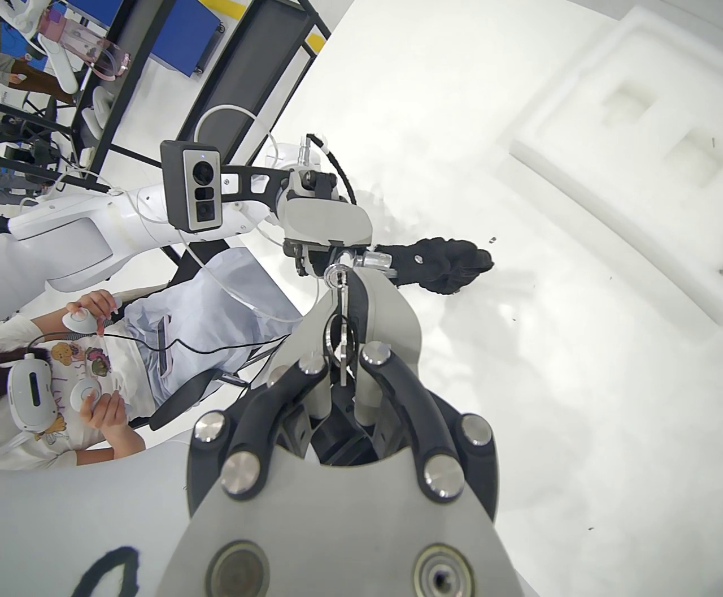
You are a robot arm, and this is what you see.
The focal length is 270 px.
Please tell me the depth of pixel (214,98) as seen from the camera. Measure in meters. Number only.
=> 1.013
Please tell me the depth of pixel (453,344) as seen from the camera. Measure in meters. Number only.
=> 0.373
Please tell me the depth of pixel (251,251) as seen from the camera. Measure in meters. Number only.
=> 0.562
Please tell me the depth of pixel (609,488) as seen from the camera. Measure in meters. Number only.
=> 0.281
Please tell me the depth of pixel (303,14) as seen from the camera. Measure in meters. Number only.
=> 0.809
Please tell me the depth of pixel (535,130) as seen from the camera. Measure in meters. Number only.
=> 0.301
